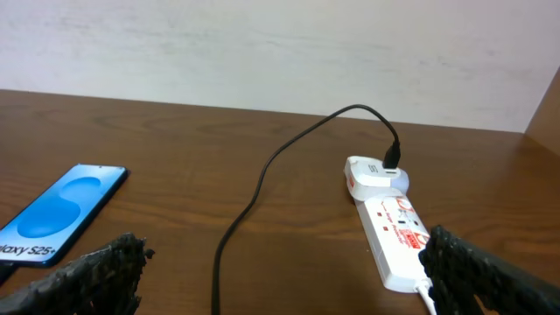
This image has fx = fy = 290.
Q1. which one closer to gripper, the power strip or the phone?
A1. the power strip

